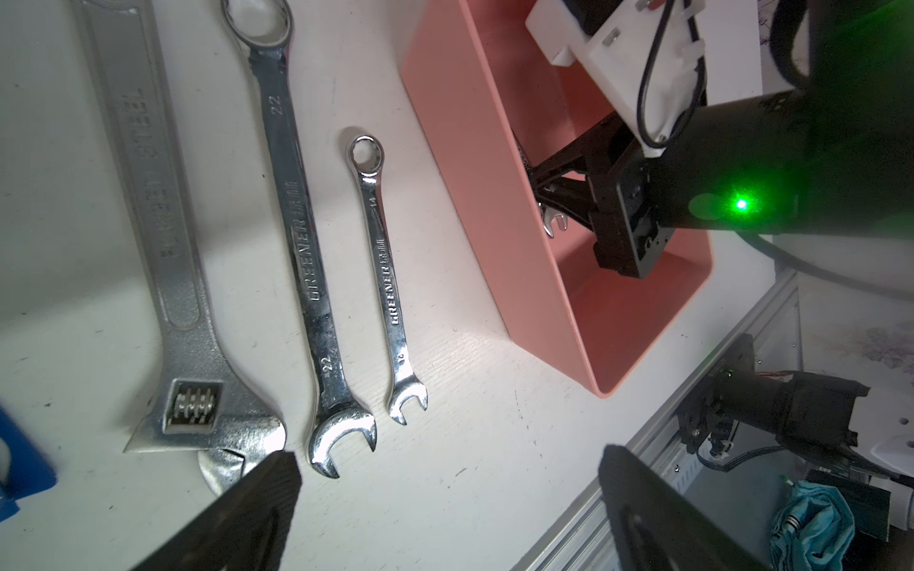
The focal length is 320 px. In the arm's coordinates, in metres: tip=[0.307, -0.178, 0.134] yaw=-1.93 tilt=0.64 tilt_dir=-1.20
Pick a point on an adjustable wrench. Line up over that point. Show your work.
Adjustable wrench: at (207, 415)
Where the gripper would land: (358, 355)
Error right in the picture ≈ -0.076 m
Error up in the picture ≈ -0.016 m
Picture right, in the arm's axes = (cos(yaw), sin(yaw)) = (cos(-1.93), sin(-1.93)) = (-0.352, -0.936)
Picture up, in the arm's axes = (-sin(yaw), cos(yaw)) = (0.936, -0.352)
Move = error right · picture right + error up · picture up = -0.076 · (-0.352, -0.936) + (-0.016) · (0.936, -0.352) = (0.012, 0.077) m
New position = tip + move = (0.307, -0.178) + (0.012, 0.077) = (0.319, -0.101) m
Distance to move = √(0.012² + 0.077²) = 0.078 m
Lined up before the move (within 0.02 m)? 0.078 ≥ 0.02, so no
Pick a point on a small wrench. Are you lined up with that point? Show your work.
Small wrench: at (407, 385)
Where the gripper would land: (358, 355)
Error right in the picture ≈ 0.032 m
Error up in the picture ≈ -0.023 m
Picture right, in the arm's axes = (cos(yaw), sin(yaw)) = (cos(-1.93), sin(-1.93)) = (-0.352, -0.936)
Picture up, in the arm's axes = (-sin(yaw), cos(yaw)) = (0.936, -0.352)
Move = error right · picture right + error up · picture up = 0.032 · (-0.352, -0.936) + (-0.023) · (0.936, -0.352) = (-0.033, -0.022) m
New position = tip + move = (0.307, -0.178) + (-0.033, -0.022) = (0.274, -0.200) m
Distance to move = √((-0.033)² + (-0.022)²) = 0.040 m
Lined up (within 0.02 m)? 0.040 ≥ 0.02, so no
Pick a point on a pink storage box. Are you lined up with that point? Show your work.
Pink storage box: at (557, 316)
Where the gripper would land: (358, 355)
Error right in the picture ≈ 0.099 m
Error up in the picture ≈ 0.026 m
Picture right, in the arm's axes = (cos(yaw), sin(yaw)) = (cos(-1.93), sin(-1.93)) = (-0.352, -0.936)
Picture up, in the arm's axes = (-sin(yaw), cos(yaw)) = (0.936, -0.352)
Move = error right · picture right + error up · picture up = 0.099 · (-0.352, -0.936) + 0.026 · (0.936, -0.352) = (-0.011, -0.102) m
New position = tip + move = (0.307, -0.178) + (-0.011, -0.102) = (0.296, -0.280) m
Distance to move = √((-0.011)² + (-0.102)²) = 0.103 m
Lined up (within 0.02 m)? 0.103 ≥ 0.02, so no
